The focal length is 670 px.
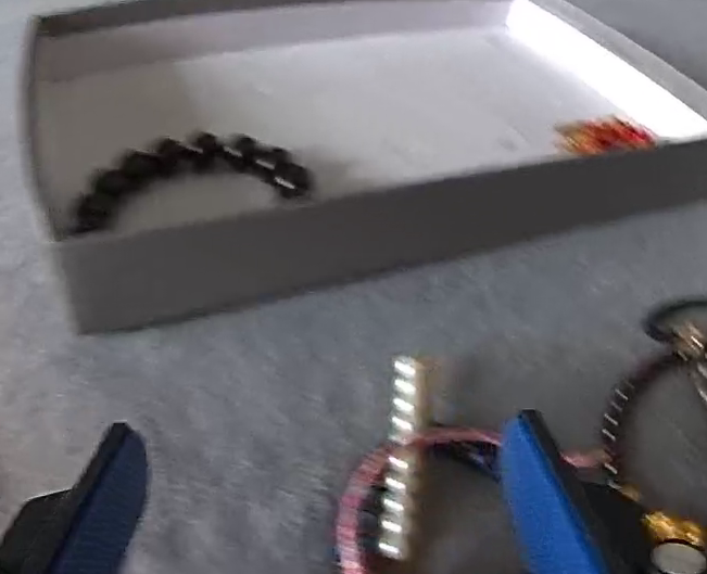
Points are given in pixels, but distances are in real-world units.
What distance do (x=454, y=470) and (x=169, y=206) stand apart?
5.32 inches

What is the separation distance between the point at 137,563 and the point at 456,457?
8.3cm

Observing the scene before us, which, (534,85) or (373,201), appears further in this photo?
(534,85)

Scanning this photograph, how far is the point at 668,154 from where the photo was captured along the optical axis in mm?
241

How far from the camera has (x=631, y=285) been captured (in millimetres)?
228

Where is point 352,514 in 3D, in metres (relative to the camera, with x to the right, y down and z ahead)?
(0.000, 0.053, 0.150)

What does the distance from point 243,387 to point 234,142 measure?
11.0cm

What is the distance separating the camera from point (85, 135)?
0.874ft

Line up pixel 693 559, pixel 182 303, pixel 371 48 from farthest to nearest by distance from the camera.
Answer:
pixel 371 48
pixel 182 303
pixel 693 559

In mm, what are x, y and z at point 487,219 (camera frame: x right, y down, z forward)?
(45, -22, 220)

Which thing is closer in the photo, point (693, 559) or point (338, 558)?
point (693, 559)

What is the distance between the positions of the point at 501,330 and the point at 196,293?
0.093m

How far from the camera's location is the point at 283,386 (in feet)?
0.593

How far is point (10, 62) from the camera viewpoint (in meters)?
0.320

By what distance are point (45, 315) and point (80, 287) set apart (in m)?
0.031

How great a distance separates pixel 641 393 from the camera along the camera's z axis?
190 mm

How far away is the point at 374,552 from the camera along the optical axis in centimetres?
14.7

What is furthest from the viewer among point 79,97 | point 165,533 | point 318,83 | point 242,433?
point 318,83

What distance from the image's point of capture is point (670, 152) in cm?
24.1

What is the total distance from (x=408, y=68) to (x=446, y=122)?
5.5cm

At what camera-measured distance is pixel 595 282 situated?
227mm

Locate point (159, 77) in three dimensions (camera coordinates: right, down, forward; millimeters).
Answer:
(-95, -103, 309)

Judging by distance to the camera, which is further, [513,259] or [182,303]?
[513,259]
